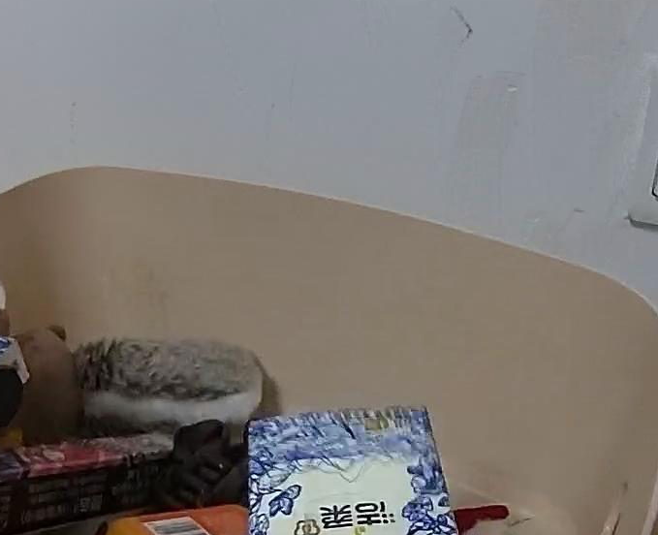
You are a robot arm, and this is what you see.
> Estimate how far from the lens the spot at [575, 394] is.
25.4 cm
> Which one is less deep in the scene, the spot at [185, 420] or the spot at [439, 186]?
the spot at [185, 420]
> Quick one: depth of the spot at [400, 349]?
29.7 cm
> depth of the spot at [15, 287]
33.4 cm
